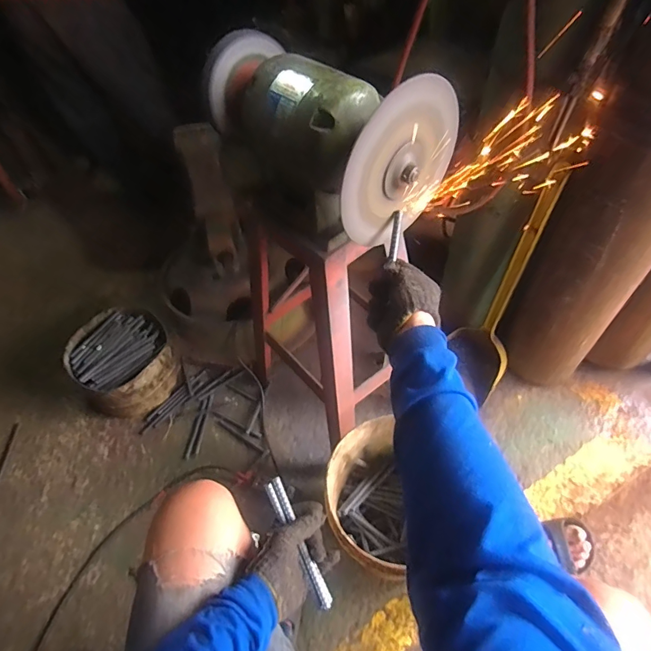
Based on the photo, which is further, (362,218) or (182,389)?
(182,389)

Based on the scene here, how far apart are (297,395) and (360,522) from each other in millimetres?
443

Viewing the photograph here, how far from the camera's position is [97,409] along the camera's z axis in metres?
1.296

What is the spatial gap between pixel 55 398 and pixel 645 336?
1699 millimetres

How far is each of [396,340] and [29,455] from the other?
1.249 meters

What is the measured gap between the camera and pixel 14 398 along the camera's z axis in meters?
1.363

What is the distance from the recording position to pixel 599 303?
96.6 cm

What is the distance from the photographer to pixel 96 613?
981 millimetres

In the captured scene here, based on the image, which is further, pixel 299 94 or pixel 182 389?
pixel 182 389

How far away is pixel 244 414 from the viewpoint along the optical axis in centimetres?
124.9

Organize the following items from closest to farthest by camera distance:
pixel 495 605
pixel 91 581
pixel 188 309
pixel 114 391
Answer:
1. pixel 495 605
2. pixel 91 581
3. pixel 114 391
4. pixel 188 309

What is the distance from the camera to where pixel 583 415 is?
119.6 cm

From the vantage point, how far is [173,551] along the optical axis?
54.1cm

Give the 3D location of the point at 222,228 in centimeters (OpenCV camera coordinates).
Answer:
(-28.8, -27.0, 117.9)

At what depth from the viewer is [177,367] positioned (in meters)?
1.296

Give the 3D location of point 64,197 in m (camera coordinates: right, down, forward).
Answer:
(-1.326, -0.651, 2.150)

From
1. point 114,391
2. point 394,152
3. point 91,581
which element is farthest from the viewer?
point 114,391

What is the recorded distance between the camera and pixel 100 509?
1.129 m

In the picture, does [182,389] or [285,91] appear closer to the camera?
[285,91]

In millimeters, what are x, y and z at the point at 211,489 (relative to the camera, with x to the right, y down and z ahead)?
(-169, 241, 624)

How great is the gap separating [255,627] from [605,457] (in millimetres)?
1052

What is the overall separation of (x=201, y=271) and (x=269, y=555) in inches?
37.62

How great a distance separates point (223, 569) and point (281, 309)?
695mm
